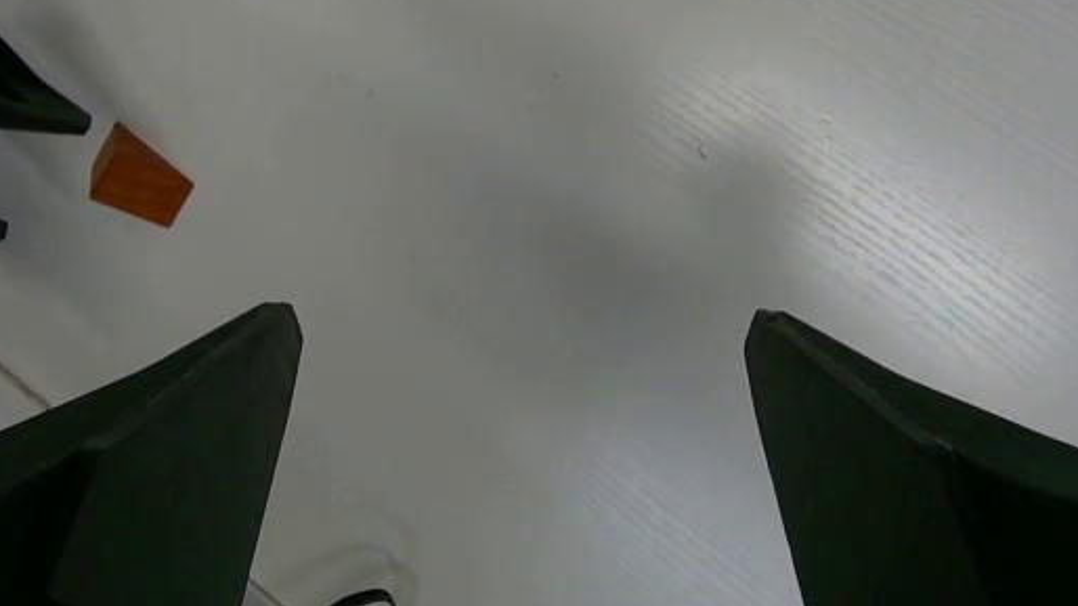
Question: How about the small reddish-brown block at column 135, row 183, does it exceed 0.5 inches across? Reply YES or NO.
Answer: YES

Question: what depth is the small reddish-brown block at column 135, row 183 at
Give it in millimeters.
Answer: I'd say 415 millimeters.

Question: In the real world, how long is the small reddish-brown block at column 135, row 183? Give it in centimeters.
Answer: 4.8 centimeters.

